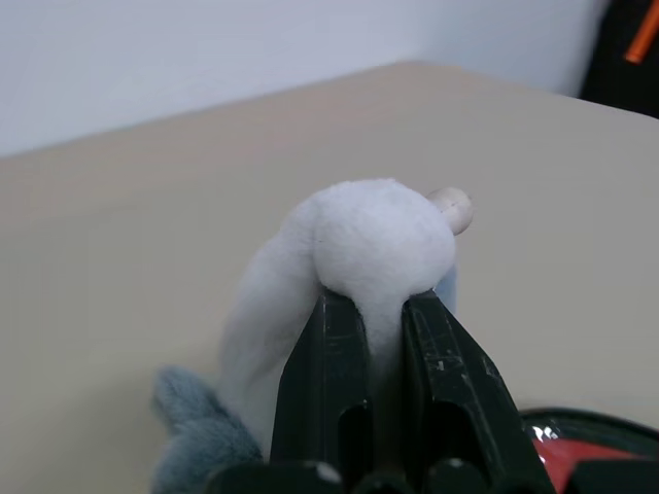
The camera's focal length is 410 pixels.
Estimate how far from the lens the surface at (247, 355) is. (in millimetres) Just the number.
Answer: 104
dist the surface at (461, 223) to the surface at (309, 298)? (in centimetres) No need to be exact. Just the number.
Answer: 5
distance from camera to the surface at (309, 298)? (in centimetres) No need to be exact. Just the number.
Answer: 9
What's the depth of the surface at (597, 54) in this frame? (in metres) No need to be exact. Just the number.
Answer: 0.94
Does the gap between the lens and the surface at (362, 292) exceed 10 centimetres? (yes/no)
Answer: no
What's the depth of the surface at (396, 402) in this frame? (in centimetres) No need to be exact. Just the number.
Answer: 8
